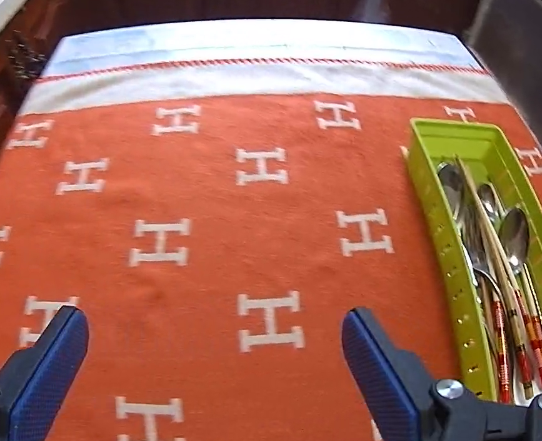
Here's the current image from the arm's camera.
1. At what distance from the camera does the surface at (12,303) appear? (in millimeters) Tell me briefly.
The scene depth at the surface at (12,303) is 265 mm.
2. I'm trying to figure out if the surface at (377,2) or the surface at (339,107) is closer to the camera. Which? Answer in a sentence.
In the comparison between the surface at (377,2) and the surface at (339,107), the closer to the camera is the surface at (339,107).
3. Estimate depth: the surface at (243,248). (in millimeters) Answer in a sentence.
The distance between the lens and the surface at (243,248) is 315 mm.
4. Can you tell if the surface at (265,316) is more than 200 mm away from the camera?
yes
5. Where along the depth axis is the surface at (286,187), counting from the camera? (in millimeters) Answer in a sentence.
The surface at (286,187) appears at a camera distance of 353 mm.
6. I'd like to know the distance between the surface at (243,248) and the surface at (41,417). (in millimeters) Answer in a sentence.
The estimated distance from the surface at (41,417) to the surface at (243,248) is 245 mm.
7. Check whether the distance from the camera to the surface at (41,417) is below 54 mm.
no
